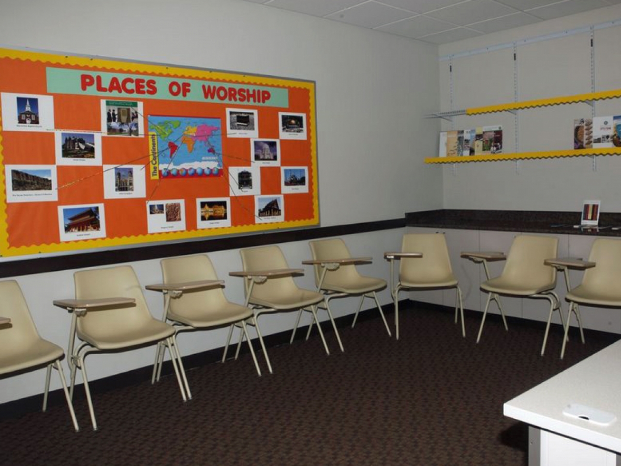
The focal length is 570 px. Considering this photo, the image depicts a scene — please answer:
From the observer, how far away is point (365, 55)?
19.5ft

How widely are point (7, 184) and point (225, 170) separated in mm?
1692

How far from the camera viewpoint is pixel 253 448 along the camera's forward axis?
10.6ft

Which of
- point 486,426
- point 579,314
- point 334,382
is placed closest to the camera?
point 486,426

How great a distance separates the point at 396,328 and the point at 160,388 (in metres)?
2.24

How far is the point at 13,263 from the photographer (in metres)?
3.74

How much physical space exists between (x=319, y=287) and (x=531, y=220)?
8.36ft

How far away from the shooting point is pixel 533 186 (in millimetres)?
6103

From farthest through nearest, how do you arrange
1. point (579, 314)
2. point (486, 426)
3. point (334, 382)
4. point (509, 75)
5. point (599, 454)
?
point (509, 75)
point (579, 314)
point (334, 382)
point (486, 426)
point (599, 454)

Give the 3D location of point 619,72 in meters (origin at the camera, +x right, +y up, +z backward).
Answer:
(2.91, 1.51, -5.37)

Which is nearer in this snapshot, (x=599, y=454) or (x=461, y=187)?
(x=599, y=454)

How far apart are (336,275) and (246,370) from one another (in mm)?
1356

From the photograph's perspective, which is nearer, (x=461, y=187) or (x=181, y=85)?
(x=181, y=85)

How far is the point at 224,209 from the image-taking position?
191 inches

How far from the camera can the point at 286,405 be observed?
3805mm

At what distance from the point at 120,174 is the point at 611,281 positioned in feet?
13.2

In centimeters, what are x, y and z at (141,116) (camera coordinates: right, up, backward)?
(-128, 88, -432)

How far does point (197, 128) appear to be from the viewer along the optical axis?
15.2 feet

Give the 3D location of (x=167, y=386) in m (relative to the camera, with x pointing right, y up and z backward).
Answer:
(-1.06, -1.14, -4.26)

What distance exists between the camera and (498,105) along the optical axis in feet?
20.2

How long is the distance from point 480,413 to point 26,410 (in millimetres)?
2957

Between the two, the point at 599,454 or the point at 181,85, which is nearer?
the point at 599,454

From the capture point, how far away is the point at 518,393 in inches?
151
